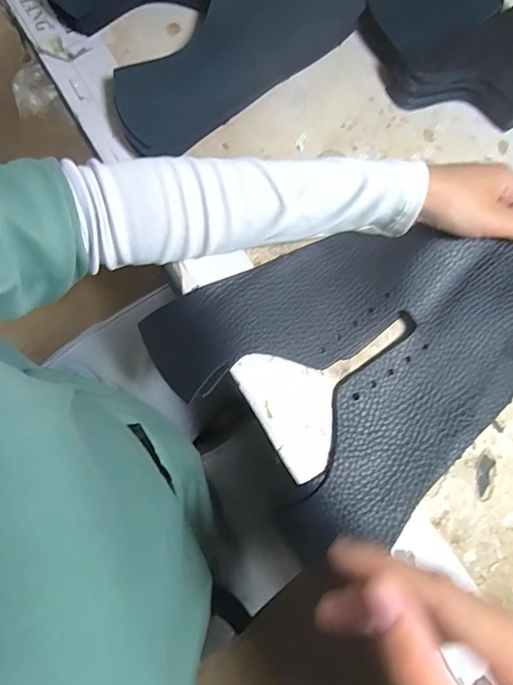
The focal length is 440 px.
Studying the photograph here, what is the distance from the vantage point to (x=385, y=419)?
1.055 feet

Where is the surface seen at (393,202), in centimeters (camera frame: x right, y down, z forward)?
(9.0, -9.2, 28.0)

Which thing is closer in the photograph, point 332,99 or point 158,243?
point 158,243

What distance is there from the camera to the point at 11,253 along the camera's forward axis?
0.24m

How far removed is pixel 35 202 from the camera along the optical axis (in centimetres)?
25.2

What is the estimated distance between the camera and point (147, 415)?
1.391 ft

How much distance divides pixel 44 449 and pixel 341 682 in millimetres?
1199

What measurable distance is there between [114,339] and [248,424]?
193 millimetres

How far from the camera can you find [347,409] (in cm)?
32.2

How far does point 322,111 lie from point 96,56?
0.21 metres

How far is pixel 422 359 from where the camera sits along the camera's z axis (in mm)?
327

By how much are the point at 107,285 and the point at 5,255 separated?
841mm

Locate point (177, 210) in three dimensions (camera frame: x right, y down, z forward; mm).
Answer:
(-54, -91, 293)

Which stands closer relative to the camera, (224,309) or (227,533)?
(224,309)

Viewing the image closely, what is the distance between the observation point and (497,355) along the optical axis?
13.07 inches

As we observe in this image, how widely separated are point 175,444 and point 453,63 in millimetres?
413

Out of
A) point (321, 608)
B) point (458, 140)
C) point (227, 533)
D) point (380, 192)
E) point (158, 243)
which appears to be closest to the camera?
point (321, 608)

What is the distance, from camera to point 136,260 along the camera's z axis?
325mm

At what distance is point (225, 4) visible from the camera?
0.35 metres

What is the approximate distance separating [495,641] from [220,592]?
1.212 ft

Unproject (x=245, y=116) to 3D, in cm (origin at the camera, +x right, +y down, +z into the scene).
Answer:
(-0.9, -19.6, 36.5)

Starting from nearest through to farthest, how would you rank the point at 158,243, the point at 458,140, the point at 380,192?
the point at 380,192 < the point at 158,243 < the point at 458,140
